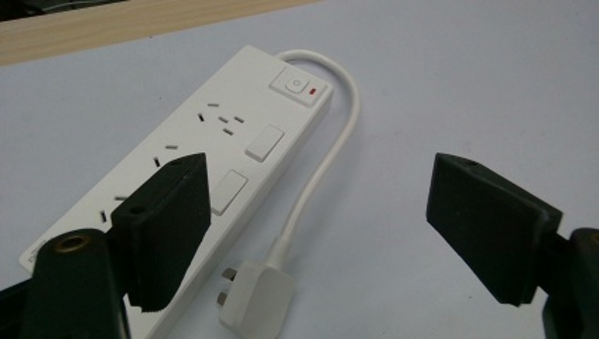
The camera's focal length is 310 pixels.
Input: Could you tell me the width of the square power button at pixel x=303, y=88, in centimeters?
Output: 3.6 cm
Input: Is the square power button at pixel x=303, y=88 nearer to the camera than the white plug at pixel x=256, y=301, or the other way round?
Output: the white plug
